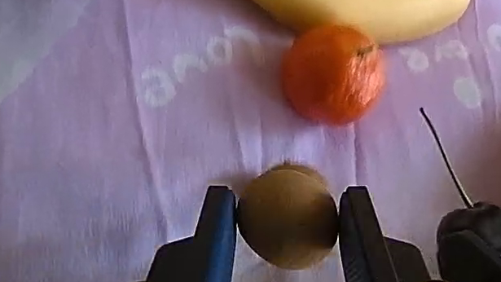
I want to know how far the small round brown fruit near (286,206) is from the tangerine near (331,70). In centimetres, please.
7.7
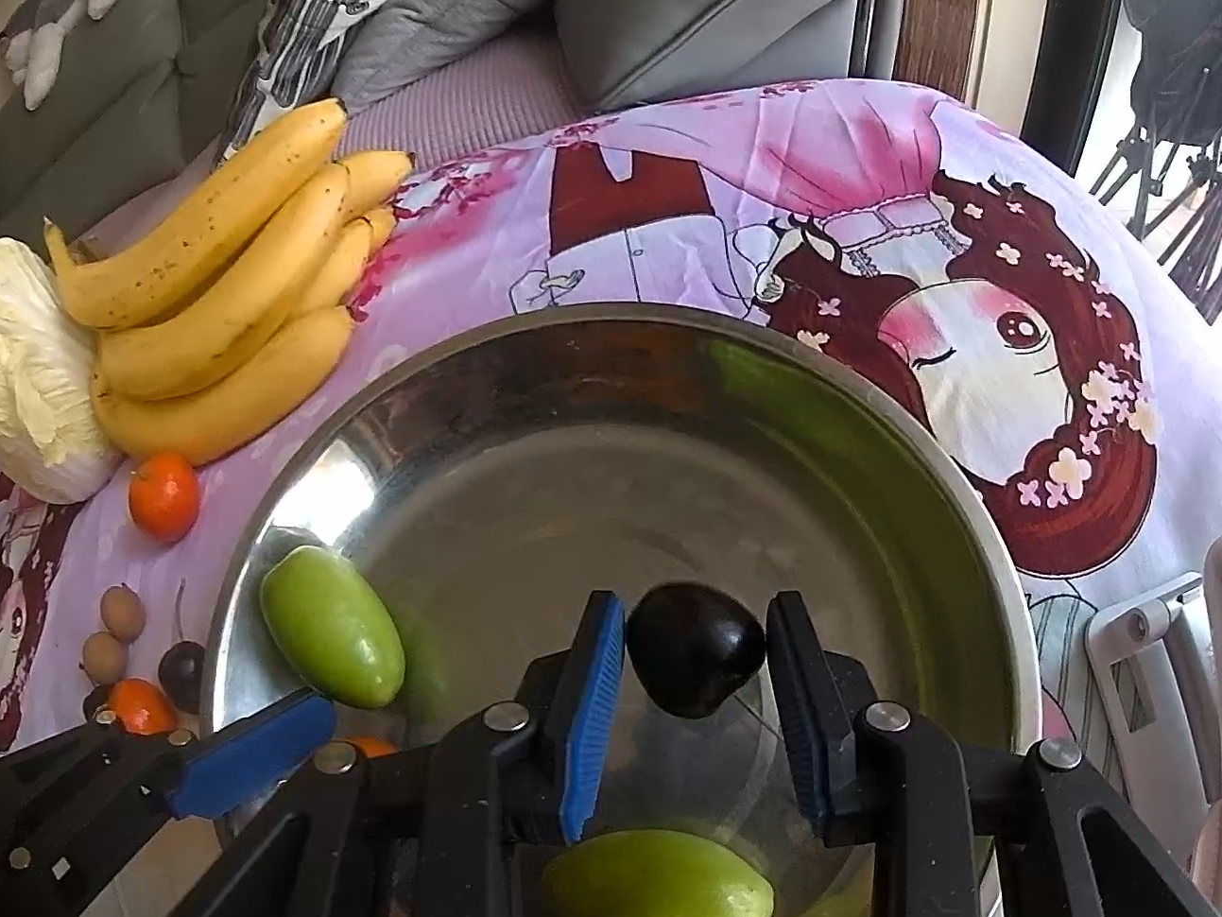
I want to know how far the dark cherry near (690,639) is from the steel bowl near (543,459). In centimetres, please.
9.8
